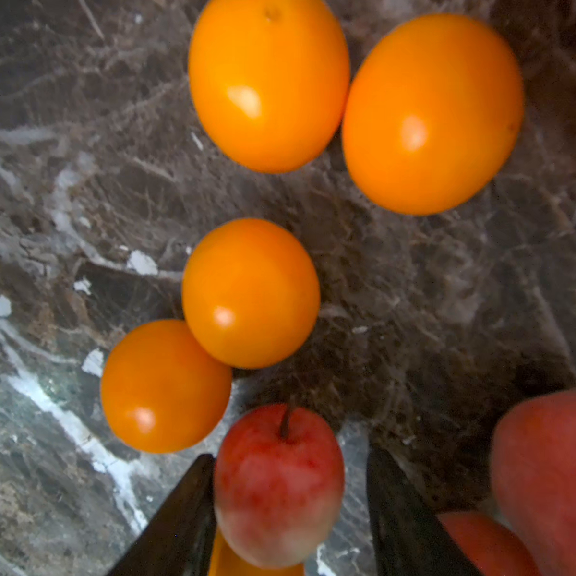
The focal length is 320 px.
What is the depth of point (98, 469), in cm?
12.2
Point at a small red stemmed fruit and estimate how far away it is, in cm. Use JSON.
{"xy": [277, 499], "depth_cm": 7.6}
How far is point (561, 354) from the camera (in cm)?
8.8
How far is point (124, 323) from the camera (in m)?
0.11
